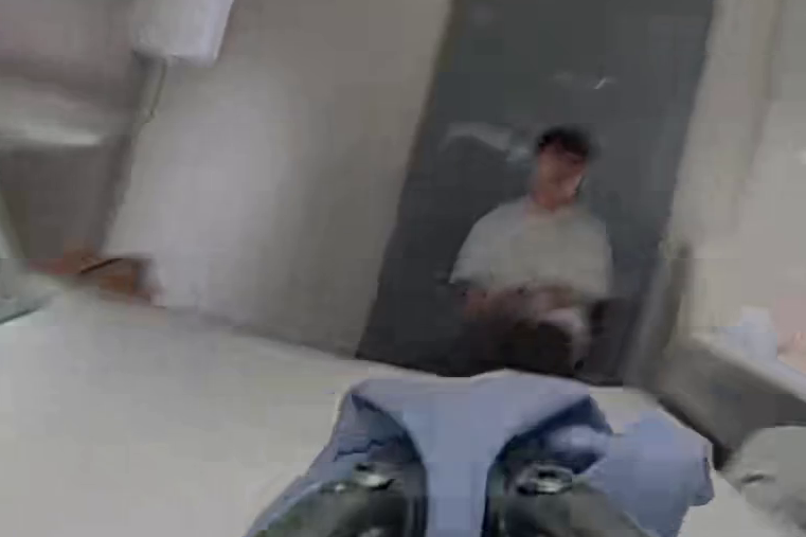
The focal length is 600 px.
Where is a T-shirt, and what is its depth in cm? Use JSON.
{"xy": [522, 244], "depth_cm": 196.8}
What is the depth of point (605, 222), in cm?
306.7
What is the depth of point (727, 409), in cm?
235.5
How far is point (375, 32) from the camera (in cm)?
282.3
